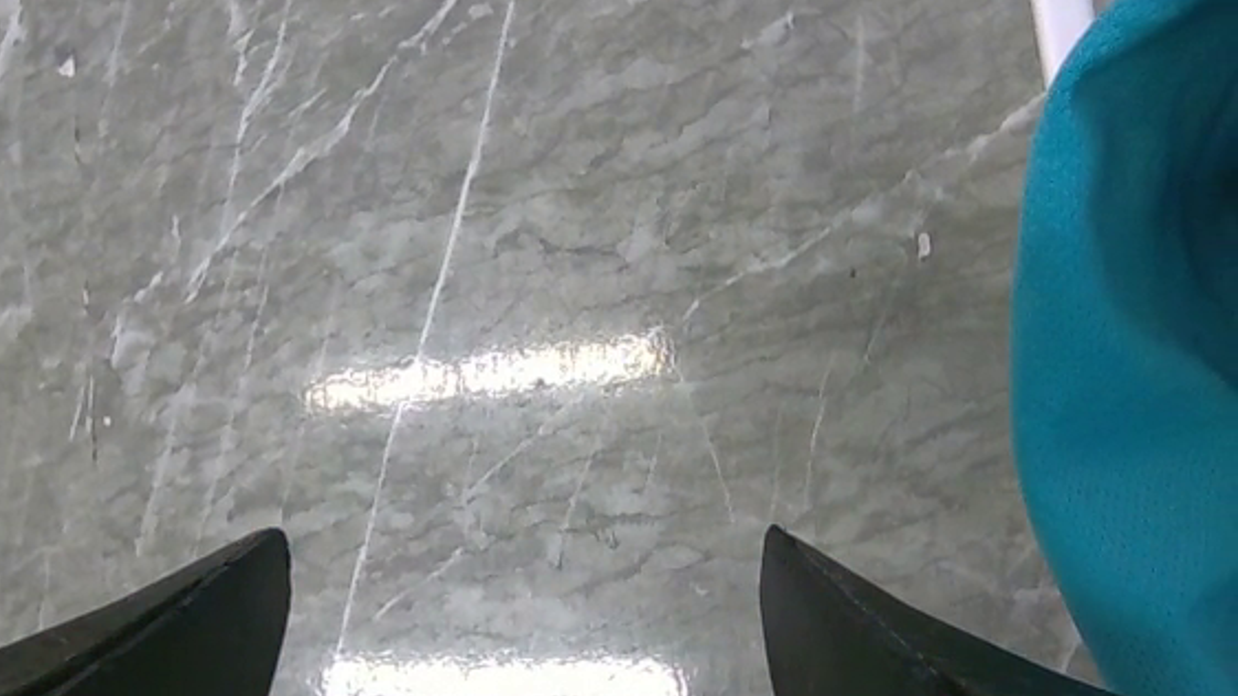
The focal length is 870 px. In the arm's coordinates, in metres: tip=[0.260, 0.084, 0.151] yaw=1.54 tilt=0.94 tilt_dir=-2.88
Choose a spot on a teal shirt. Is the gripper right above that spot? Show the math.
Teal shirt: pixel (1128, 364)
Going straight down, the gripper lands at: (703, 509)
Offset right in the picture ~ 0.093 m
Offset up in the picture ~ 0.030 m
Picture right, in the arm's axes = (cos(yaw), sin(yaw)) = (cos(1.54), sin(1.54)) = (0.031, 1.000)
Picture up, in the arm's axes = (-sin(yaw), cos(yaw)) = (-1.000, 0.031)
Move = offset right * picture right + offset up * picture up = 0.093 * (0.031, 1.000) + 0.030 * (-1.000, 0.031) = (-0.027, 0.094) m
Goal = tip + move = (0.260, 0.084) + (-0.027, 0.094) = (0.233, 0.178) m
Length of the move = sqrt((-0.027)**2 + 0.094**2) = 0.098 m
Lined up (within 0.02 m)? 0.098 >= 0.02, so no
